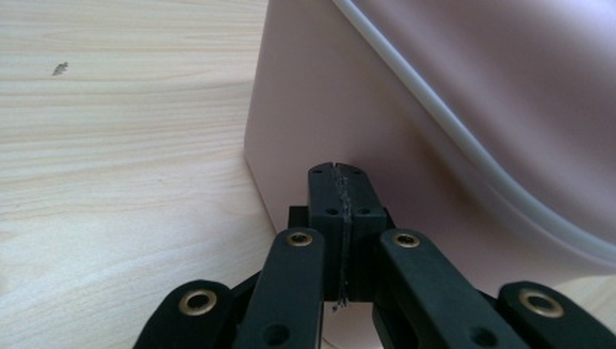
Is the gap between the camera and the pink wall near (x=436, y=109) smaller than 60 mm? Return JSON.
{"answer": false}

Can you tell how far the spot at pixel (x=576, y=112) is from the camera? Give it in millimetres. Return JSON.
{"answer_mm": 60}

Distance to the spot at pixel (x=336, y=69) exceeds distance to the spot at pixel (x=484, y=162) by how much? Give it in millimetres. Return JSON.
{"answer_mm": 28}

